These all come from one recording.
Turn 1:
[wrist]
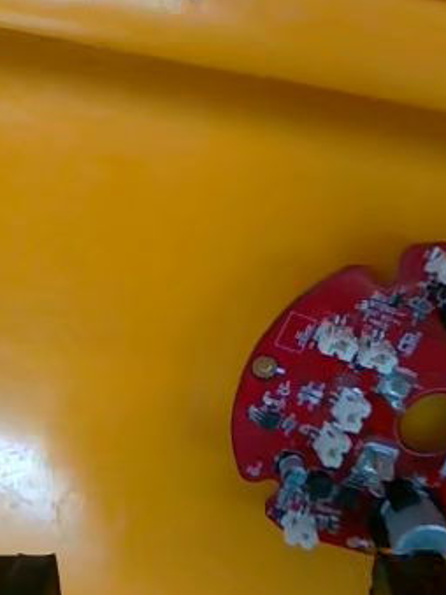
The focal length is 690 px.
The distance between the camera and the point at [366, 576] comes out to 0.214 meters.
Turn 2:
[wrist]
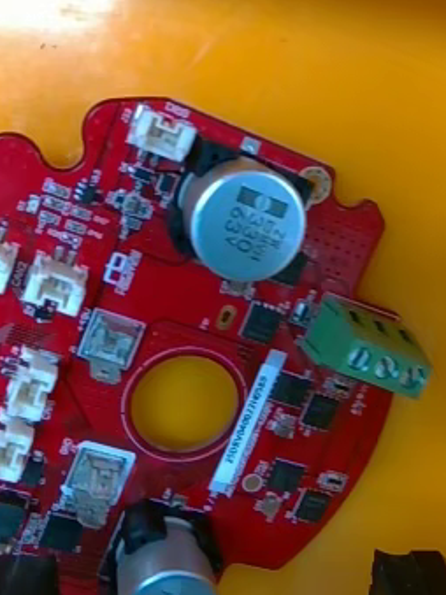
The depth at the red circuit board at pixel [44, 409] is 0.106 meters.
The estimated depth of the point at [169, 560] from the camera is 0.112 meters.
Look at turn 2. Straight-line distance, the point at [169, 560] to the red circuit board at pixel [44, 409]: 0.031 meters.
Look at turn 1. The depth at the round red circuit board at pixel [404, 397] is 0.179 meters.
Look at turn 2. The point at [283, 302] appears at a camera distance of 0.115 meters.
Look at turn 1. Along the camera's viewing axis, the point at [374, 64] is 0.099 meters out.
